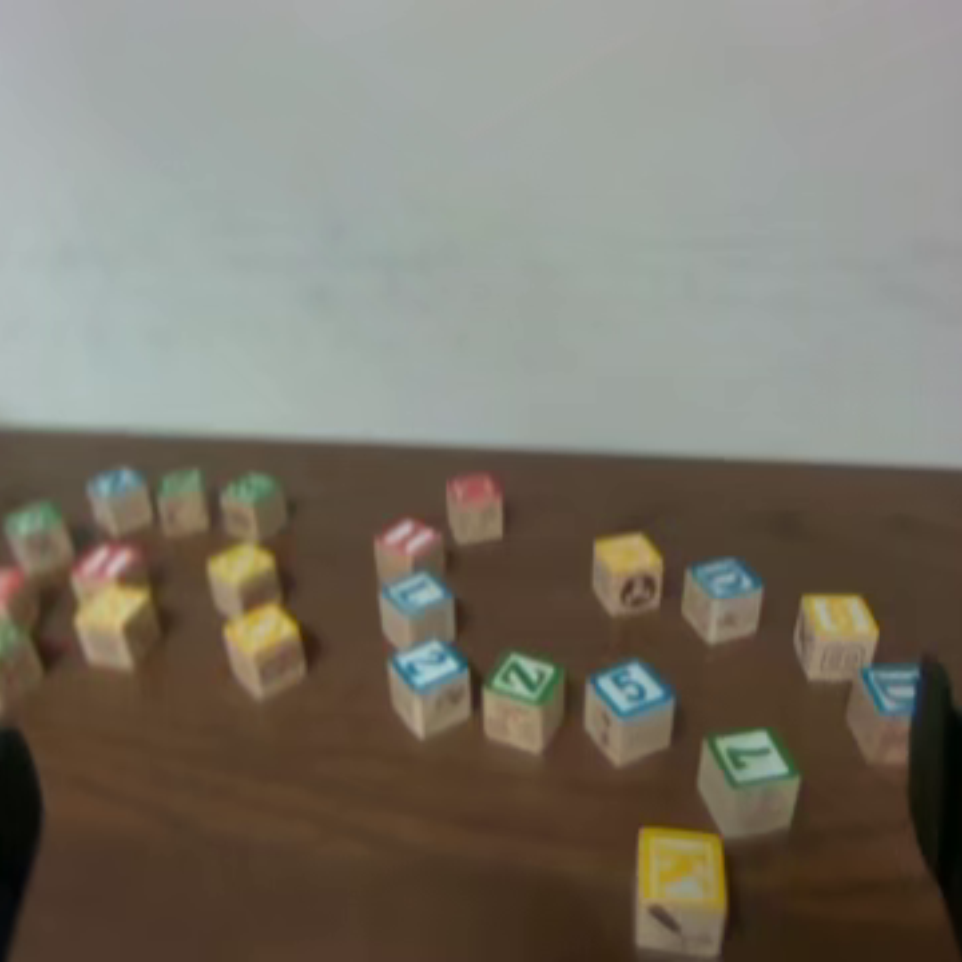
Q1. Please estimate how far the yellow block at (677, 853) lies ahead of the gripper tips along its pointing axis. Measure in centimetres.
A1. About 16.1 cm

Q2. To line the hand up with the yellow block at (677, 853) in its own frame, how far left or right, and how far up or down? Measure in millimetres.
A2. Right 80 mm, down 187 mm

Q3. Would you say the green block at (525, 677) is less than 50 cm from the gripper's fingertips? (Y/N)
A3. Y

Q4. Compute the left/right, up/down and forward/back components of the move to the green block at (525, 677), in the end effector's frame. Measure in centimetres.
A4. Right 2.9 cm, down 18.0 cm, forward 25.6 cm

